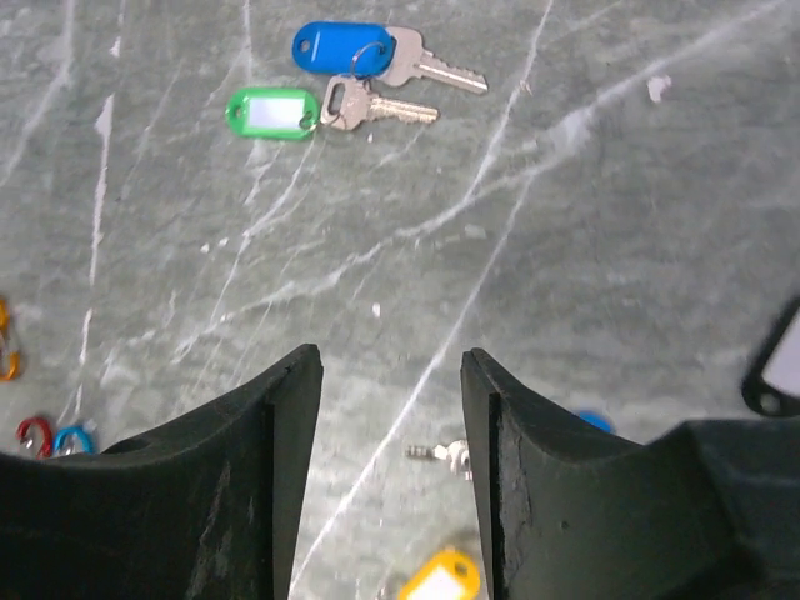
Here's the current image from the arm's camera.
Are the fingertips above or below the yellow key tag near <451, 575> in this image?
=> In the image, the fingertips are above the yellow key tag near <451, 575>.
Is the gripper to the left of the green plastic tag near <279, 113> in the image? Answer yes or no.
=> no
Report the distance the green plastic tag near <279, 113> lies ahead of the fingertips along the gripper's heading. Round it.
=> The green plastic tag near <279, 113>: 12 cm.
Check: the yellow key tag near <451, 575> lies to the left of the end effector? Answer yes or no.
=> no
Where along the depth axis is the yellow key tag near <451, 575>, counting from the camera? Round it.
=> Maybe 20 cm.
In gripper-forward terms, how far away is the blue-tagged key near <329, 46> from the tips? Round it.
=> Close to 14 cm.
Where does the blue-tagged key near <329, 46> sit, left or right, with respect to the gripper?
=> Should be left.
